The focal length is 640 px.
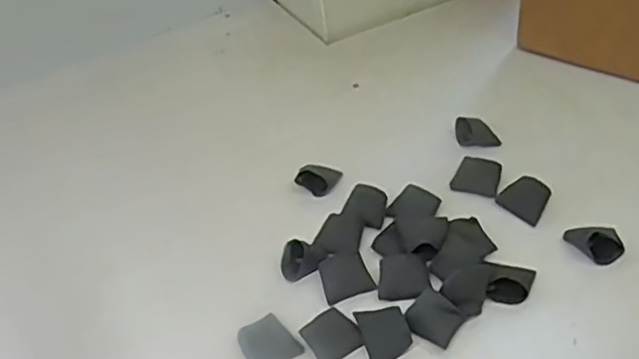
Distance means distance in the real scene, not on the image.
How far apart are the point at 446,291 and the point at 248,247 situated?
177 millimetres

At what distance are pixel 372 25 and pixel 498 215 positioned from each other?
1.285ft

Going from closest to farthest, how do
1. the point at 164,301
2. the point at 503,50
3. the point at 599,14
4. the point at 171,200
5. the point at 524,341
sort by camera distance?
1. the point at 524,341
2. the point at 164,301
3. the point at 171,200
4. the point at 599,14
5. the point at 503,50

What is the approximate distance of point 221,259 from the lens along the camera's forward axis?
1.827 feet

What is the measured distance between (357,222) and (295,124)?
17.3 cm

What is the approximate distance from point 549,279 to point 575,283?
1.9 centimetres

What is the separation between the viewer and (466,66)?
0.75m

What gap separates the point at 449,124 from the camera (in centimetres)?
66.5

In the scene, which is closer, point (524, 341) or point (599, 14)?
point (524, 341)

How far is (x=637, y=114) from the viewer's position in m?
0.64

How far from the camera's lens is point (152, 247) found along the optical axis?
58.5cm

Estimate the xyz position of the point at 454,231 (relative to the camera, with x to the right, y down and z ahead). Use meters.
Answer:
(0.113, 0.044, 0.536)

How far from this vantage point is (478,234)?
542mm

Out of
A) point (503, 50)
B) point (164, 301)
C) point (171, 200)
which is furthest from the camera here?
point (503, 50)

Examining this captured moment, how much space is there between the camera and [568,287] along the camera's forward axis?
0.51 m

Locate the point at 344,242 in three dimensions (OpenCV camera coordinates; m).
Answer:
(0.021, 0.054, 0.551)

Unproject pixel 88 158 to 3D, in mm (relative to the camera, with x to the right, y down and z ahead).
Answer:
(-246, -22, 681)

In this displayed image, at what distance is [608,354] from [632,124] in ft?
0.91

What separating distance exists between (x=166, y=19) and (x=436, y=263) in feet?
2.04

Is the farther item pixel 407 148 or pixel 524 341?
pixel 407 148

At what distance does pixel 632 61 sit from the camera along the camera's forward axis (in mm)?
693

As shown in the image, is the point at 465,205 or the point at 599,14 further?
the point at 599,14

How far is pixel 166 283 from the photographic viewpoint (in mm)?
552
